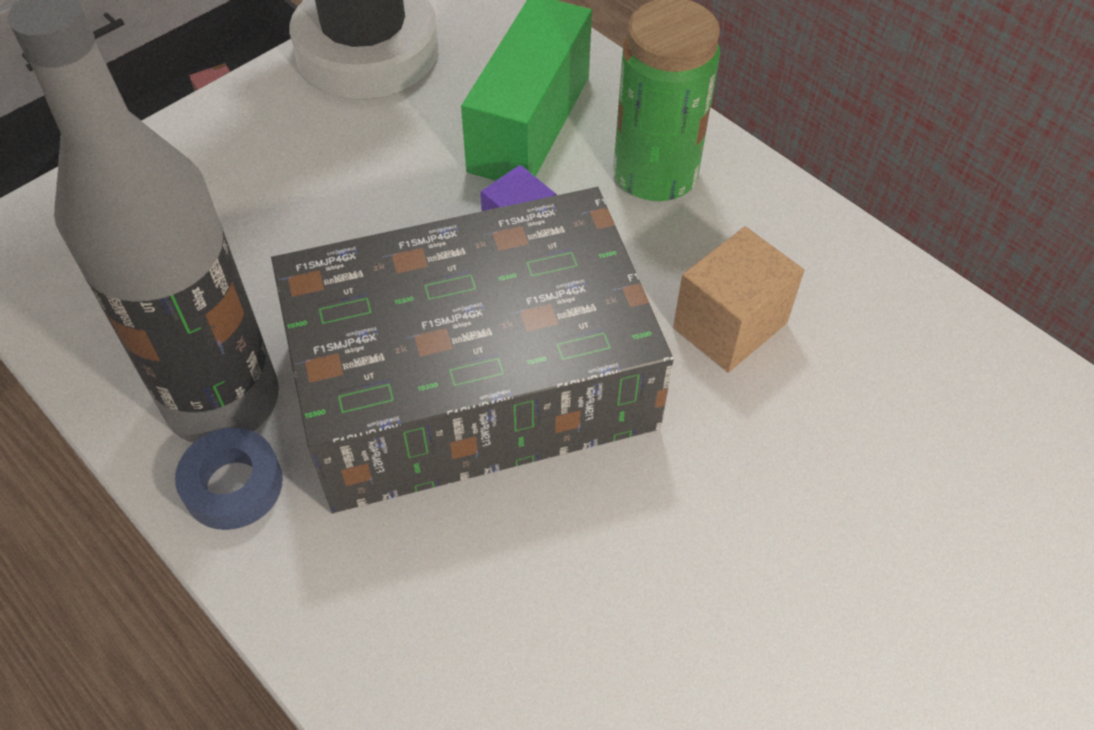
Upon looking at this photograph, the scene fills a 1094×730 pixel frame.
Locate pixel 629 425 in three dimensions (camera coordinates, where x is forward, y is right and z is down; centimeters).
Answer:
(67.0, 5.2, 3.8)

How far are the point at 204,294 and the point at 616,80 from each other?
431 millimetres

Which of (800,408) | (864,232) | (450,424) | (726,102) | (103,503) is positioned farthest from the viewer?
(103,503)

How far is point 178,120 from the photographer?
0.845m

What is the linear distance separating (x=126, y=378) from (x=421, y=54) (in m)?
0.344

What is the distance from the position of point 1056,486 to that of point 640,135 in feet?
1.162

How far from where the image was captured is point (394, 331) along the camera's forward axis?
630 mm

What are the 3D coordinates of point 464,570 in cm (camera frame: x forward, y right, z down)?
(63.3, -4.9, 12.2)

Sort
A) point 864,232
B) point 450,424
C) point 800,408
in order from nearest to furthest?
point 450,424, point 800,408, point 864,232

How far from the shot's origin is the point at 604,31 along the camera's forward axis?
7.249 ft

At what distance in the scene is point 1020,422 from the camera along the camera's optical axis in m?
0.693

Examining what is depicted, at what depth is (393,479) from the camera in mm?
640

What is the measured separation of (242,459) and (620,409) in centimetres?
23.8

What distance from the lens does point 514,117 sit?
752 mm

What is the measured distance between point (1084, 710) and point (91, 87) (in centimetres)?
59.9

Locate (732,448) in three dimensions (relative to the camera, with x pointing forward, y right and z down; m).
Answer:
(0.681, 0.118, 0.053)

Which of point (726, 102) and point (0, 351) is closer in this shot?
point (0, 351)

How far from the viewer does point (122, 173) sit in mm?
506

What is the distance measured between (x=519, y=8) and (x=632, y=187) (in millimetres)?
239

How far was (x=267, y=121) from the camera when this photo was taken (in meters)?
0.845

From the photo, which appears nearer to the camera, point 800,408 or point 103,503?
point 800,408

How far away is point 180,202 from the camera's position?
1.744 feet
